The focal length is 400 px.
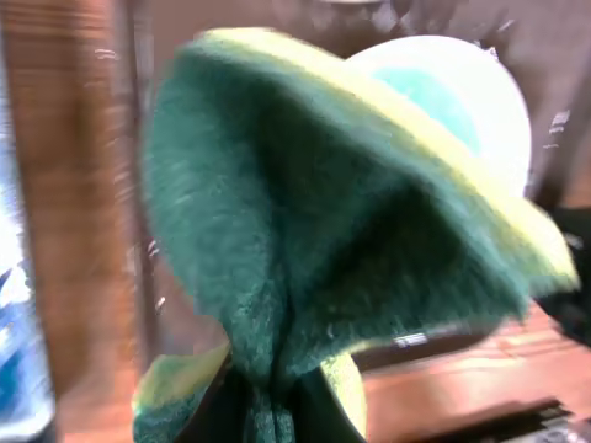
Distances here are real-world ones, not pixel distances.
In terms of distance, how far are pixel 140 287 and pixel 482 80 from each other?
22.5cm

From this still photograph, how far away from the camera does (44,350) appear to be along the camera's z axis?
8.27 inches

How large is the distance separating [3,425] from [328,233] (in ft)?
0.81

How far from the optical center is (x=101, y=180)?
0.606 ft

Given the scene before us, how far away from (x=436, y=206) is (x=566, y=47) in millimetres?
246

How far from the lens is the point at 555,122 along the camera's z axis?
27.4cm

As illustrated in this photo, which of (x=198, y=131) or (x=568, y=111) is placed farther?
(x=568, y=111)

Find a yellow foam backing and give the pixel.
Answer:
(479, 175)

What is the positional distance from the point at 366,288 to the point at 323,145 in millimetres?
31

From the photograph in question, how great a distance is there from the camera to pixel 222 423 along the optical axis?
0.06 m

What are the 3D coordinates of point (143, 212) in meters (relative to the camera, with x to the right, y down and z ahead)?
(-0.077, -0.005, 0.198)

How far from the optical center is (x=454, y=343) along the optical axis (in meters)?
0.35

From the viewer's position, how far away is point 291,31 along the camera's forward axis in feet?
0.62

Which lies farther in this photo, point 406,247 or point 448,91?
point 448,91

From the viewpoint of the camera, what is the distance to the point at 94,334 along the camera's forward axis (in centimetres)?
21.7

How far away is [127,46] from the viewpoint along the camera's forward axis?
0.17 meters

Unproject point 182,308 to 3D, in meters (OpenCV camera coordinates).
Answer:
(-0.066, 0.051, 0.232)

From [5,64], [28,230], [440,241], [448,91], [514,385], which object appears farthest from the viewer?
[514,385]
